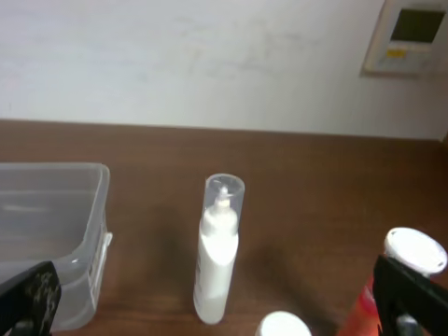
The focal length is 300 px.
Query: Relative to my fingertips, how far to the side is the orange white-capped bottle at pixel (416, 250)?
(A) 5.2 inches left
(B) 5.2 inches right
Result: (B) 5.2 inches right
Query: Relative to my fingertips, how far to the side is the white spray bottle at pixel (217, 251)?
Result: 0.4 inches right
